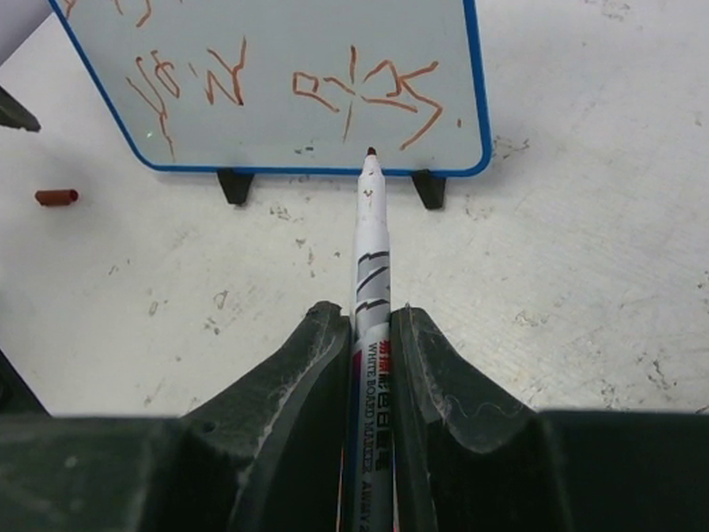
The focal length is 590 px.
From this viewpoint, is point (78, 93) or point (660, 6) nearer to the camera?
point (660, 6)

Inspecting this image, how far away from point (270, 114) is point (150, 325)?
0.18 m

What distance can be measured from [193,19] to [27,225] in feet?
0.96

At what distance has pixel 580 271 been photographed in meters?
0.36

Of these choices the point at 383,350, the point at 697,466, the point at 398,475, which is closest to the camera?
the point at 697,466

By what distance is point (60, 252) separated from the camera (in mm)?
526

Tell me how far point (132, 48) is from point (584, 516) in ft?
1.49

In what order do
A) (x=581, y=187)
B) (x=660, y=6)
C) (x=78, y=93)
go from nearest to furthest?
(x=581, y=187) → (x=660, y=6) → (x=78, y=93)

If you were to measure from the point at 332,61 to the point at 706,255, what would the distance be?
252 mm

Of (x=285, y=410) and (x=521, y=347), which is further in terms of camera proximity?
(x=521, y=347)

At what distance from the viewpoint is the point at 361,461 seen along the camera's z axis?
114mm

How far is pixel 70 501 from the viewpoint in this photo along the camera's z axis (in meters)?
0.03

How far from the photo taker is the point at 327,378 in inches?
3.74

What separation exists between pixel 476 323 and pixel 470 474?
13.10 inches

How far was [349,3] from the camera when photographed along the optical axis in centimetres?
33.3

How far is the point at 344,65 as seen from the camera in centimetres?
36.4

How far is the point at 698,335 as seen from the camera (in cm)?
31.9

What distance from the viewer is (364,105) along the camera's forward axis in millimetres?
380

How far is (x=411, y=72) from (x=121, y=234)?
0.29 m

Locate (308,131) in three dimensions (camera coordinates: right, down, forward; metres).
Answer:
(-0.032, -0.094, 0.411)

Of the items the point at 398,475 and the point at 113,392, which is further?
the point at 113,392

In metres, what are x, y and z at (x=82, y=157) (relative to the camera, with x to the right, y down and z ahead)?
(-0.258, -0.104, 0.568)

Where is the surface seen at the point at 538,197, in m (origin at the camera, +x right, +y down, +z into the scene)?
(0.122, -0.045, 0.387)
